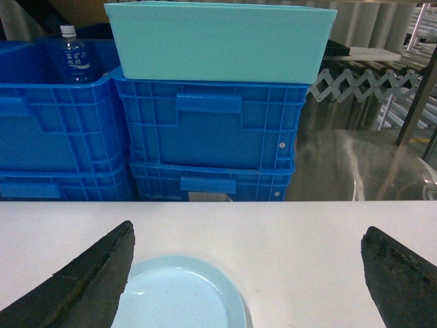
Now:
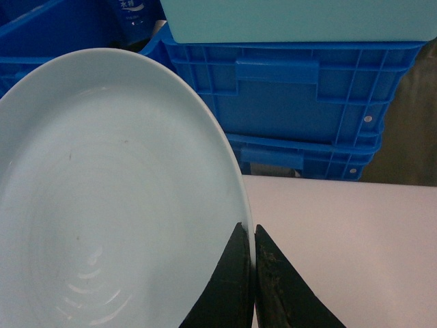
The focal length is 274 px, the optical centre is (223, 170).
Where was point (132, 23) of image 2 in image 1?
[77, 79]
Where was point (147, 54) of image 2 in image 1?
[99, 85]
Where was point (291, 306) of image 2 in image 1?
on the gripper
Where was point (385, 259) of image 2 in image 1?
[310, 255]
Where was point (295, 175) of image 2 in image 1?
[229, 200]
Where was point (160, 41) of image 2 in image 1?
[111, 78]
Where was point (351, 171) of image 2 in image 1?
[275, 194]
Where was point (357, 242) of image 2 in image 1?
[286, 246]
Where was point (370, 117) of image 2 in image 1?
[283, 144]
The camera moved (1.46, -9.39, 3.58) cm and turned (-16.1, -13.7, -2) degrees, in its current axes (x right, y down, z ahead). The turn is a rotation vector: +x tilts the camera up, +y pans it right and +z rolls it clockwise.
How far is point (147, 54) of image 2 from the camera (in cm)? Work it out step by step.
Match in image 1: (99, 85)
Lens distortion: small
With the camera's turn undone = (99, 85) rotated by (16.1, 13.7, 2) degrees = (165, -3)
Disparity in y = -3 − 54 = -57 px
Pixels from centre = -3 − 170 = -173 px
Depth = (focal length × move down − pixels from centre × move ahead) ÷ disparity = (274 × (-9.39) − (-173) × 3.58) ÷ (-57) = (-2572.86 − (-619.34)) ÷ (-57) = -1953.52 ÷ (-57) = 34.3 cm
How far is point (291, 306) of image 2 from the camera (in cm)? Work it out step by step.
Match in image 1: it moves with the camera, so can't triangulate
Depth by eye ≈ 6.3 cm
